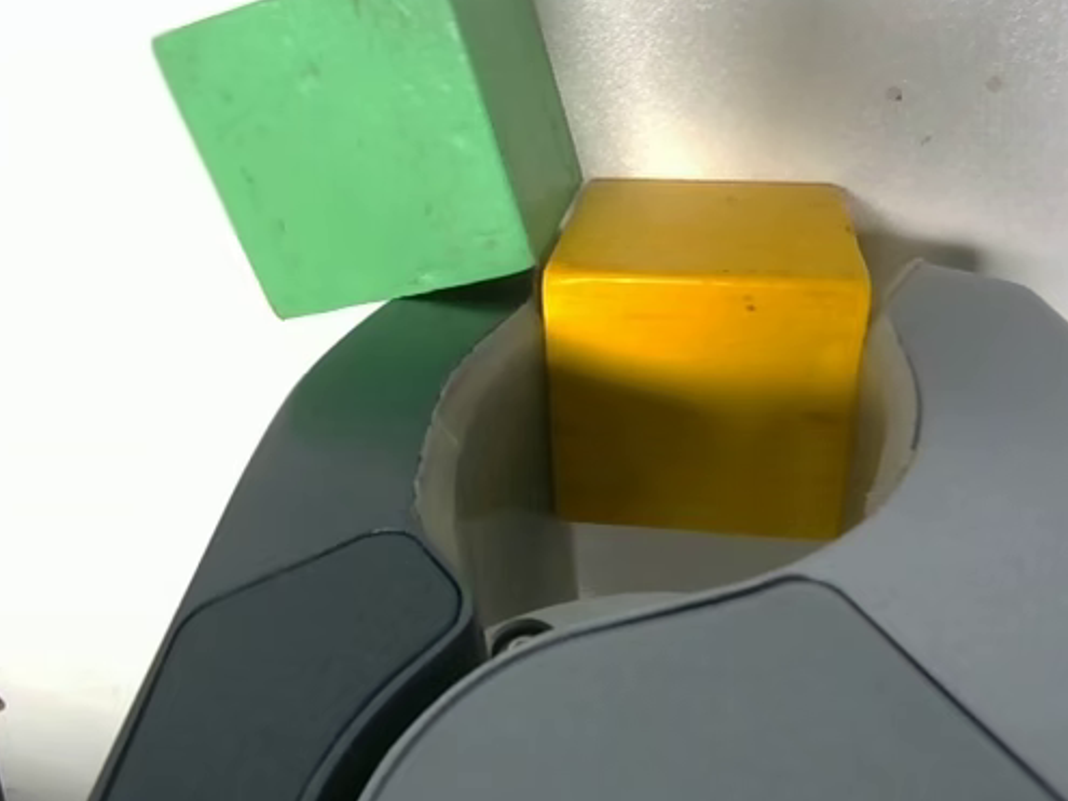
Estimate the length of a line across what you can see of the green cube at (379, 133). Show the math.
True span ≈ 5.0 cm
Opposite edges: (213, 180), (552, 86)
Span in the image = √((552 - 213)² + (180 - 86)²) = 352 px
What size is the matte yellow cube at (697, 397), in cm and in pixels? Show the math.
True span ≈ 5.3 cm
Opposite edges: (688, 527), (714, 183)
Span in the image = √((714 - 688)² + (527 - 183)²) = 345 px
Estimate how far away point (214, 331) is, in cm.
17.1
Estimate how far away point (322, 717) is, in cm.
6.2
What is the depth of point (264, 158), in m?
0.108
